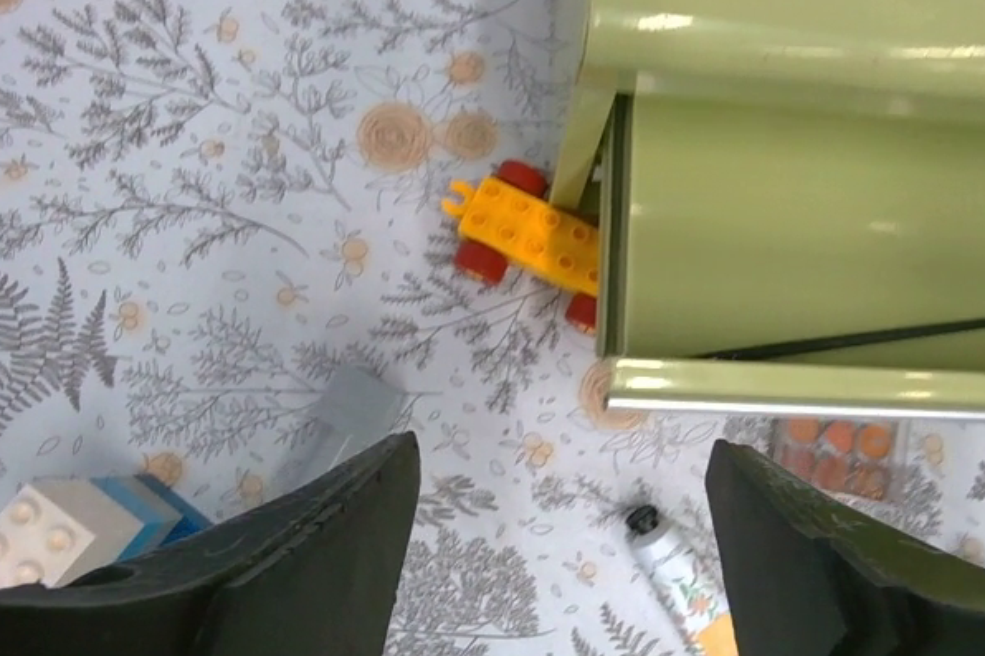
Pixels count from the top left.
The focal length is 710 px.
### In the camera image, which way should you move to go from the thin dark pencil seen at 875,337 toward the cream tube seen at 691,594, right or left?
Left.

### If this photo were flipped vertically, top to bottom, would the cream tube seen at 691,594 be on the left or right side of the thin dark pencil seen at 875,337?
Left.

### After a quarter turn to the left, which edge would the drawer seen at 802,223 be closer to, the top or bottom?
Top.

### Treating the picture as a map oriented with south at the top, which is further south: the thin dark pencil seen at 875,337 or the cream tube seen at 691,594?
The thin dark pencil.

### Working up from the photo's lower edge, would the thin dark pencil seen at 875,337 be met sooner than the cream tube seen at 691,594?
No.

